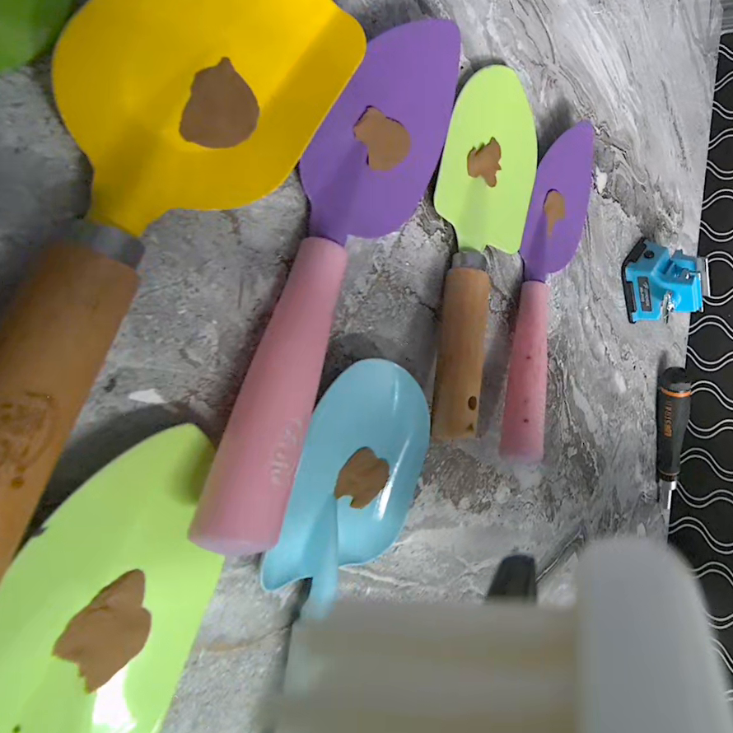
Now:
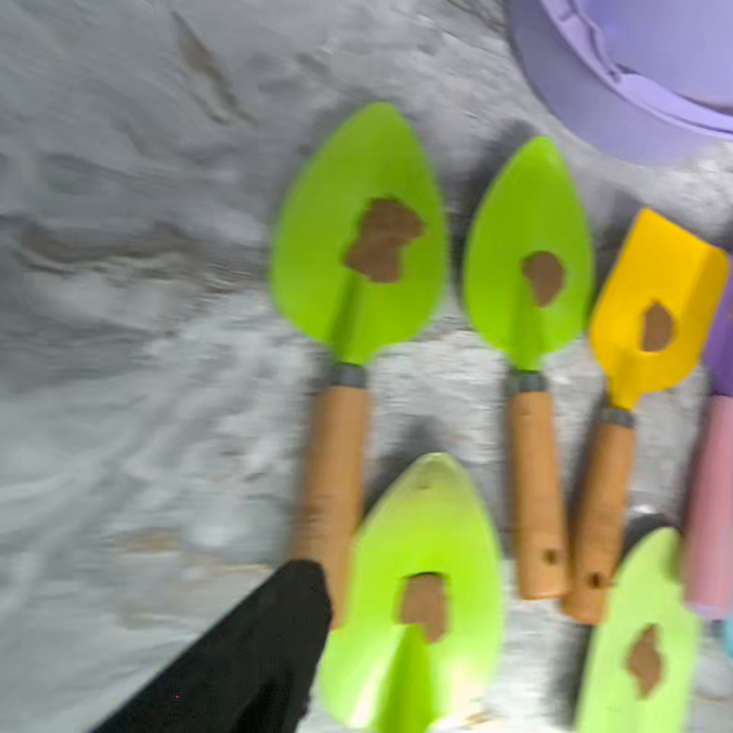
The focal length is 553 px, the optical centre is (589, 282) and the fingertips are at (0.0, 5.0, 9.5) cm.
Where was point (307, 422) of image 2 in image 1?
out of view
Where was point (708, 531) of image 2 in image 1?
[264, 428]
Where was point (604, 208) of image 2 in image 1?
out of view
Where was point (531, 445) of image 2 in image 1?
out of view
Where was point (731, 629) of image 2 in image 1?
[277, 552]
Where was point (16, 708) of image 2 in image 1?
out of view
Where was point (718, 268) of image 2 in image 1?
[345, 50]
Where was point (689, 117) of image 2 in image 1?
out of view
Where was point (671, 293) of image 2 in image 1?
[257, 59]
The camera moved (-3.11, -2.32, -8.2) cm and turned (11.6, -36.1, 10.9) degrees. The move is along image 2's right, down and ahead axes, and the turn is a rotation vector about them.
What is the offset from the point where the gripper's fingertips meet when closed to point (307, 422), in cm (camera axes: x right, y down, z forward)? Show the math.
Same point in image 1: out of view, so can't triangulate
Depth ≈ 23.0 cm
Right of the camera ≈ -11.7 cm
Down from the camera ≈ 5.5 cm
From the fingertips = (right, down, depth) - fingertips = (-11.7, 5.5, 23.0) - (0.0, 5.0, 9.5) = (-11.7, 0.5, 13.5) cm
Would closing now pinch that exact spot? no
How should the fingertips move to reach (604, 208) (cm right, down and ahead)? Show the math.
Same point in image 1: out of view, so can't triangulate
Depth ≈ 31.4 cm
Right of the camera ≈ 0.8 cm
Down from the camera ≈ -3.9 cm
From the fingertips = (right, down, depth) - fingertips = (0.8, -3.9, 31.4) - (0.0, 5.0, 9.5) = (0.8, -8.9, 21.9) cm
Would closing now pinch that exact spot? no
